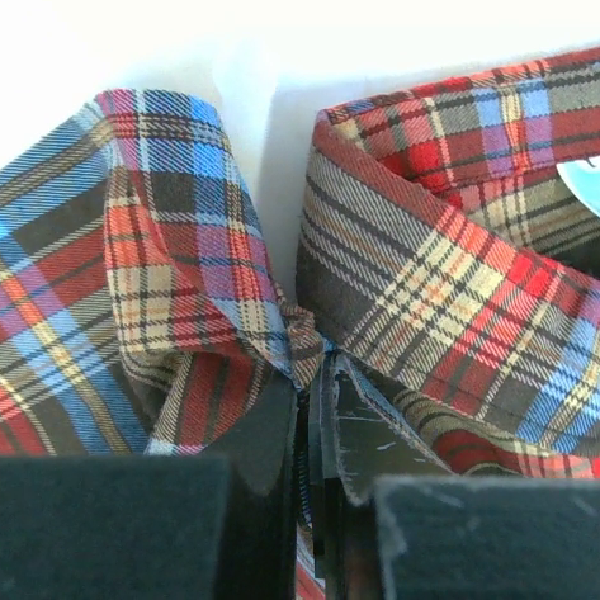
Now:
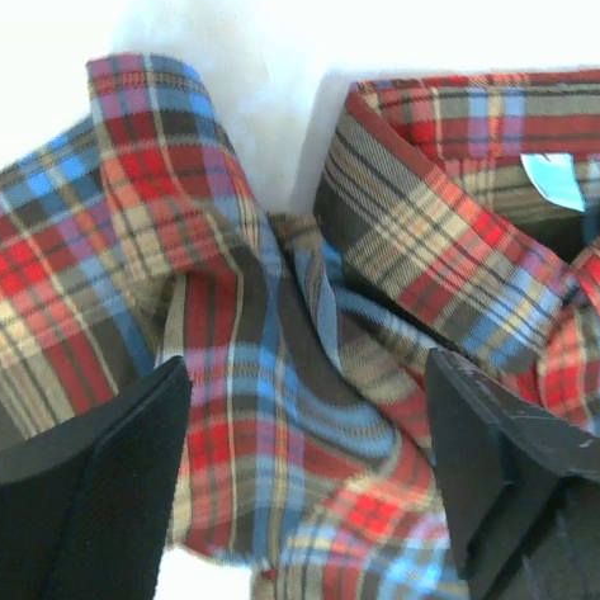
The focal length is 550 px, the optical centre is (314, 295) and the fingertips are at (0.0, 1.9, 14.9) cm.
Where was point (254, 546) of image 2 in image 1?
out of view
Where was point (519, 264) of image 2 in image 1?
[577, 314]
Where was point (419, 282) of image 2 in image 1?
[447, 363]
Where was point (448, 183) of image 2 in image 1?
[467, 224]
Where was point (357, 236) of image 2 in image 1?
[353, 317]
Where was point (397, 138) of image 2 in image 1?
[389, 176]
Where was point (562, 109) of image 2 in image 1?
out of view
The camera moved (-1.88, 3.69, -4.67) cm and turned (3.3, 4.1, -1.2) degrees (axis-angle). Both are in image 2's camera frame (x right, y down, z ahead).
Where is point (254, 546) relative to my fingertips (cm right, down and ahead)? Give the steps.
In image 1: out of view, so can't triangulate
Depth ≈ 23.1 cm
Right of the camera = (x - centre x) * depth / focal length = (254 - 314) * 23.1 / 550 = -2.5 cm
Down from the camera = (y - centre y) * depth / focal length = (546 - 295) * 23.1 / 550 = 10.5 cm
From the fingertips = (right, down, depth) - fingertips = (-2.5, 10.5, 23.1) - (0.0, 1.9, 14.9) = (-2.5, 8.6, 8.2) cm
If I closed now, would that point be between the fingertips? no
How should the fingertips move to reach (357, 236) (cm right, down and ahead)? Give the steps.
In image 1: (353, 317)
Lens distortion: small
Corrected for the turn = (353, 317) rotated by (-3.3, -4.1, 1.2) degrees = (313, 349)
Shift in y = 349 - 236 = 113 px
Pixels from centre = 349 - 295 = 54 px
Depth = (focal length * move down - pixels from centre * move ahead) / shift = (550 * 3.69 - 54 * (-4.67)) / 113 = (2029.5 - (-252.18)) / 113 = 2281.68 / 113 = 20.2 cm
Right of the camera = (x - centre x) * depth / focal length = (357 - 314) * 20.2 / 550 = 1.6 cm
Down from the camera = (y - centre y) * depth / focal length = (236 - 295) * 20.2 / 550 = -2.2 cm
From the fingertips = (right, down, depth) - fingertips = (1.6, -2.2, 20.2) - (0.0, 1.9, 14.9) = (1.6, -4.1, 5.3) cm
If I closed now, would that point be between the fingertips? no
